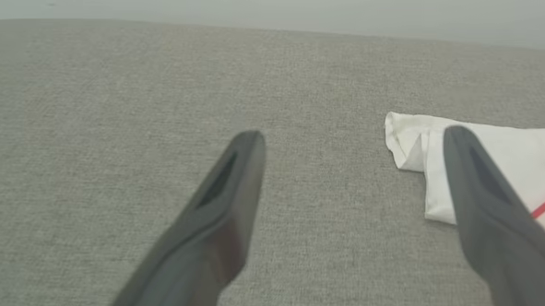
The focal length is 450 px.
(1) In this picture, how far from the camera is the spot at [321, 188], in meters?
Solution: approx. 0.27 meters
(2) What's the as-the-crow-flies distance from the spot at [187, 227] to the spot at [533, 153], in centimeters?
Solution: approx. 26 centimeters
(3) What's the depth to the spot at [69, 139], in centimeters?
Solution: approx. 32 centimeters
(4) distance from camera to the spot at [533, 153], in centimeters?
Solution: approx. 27 centimeters
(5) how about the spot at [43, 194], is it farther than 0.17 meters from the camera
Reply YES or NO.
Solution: YES
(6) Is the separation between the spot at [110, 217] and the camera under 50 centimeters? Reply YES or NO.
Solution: YES
